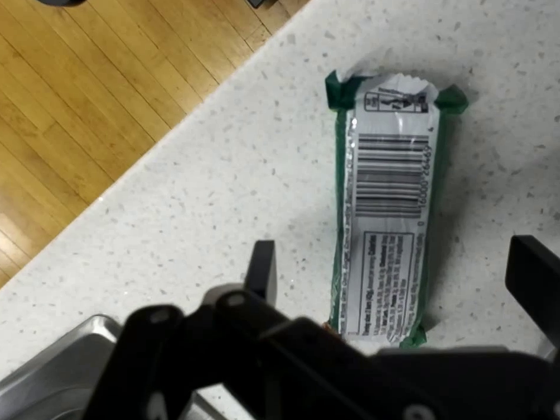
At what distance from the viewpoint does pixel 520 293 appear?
0.143m

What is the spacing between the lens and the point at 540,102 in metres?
0.159

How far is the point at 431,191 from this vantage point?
15.7 centimetres

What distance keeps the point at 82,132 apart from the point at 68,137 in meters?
0.046

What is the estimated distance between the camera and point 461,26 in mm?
155

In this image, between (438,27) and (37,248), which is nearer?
(438,27)

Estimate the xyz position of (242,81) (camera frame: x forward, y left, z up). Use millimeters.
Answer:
(179, 15, 53)

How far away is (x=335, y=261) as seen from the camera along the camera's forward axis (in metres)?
0.187

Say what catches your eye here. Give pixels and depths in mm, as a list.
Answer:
- bar (389,193): 158 mm

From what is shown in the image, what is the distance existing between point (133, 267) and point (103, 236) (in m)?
0.021

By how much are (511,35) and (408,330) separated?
12.5 cm

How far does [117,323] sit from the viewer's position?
0.241m

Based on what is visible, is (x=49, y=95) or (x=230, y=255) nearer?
(x=230, y=255)

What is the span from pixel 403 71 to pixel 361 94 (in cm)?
2.7

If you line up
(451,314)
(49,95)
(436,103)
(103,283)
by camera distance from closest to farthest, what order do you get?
(436,103), (451,314), (103,283), (49,95)

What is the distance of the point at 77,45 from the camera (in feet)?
3.579

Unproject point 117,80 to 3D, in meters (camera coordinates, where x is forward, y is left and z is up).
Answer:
(1.104, 0.401, 0.322)

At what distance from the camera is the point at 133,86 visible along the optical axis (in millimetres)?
1101
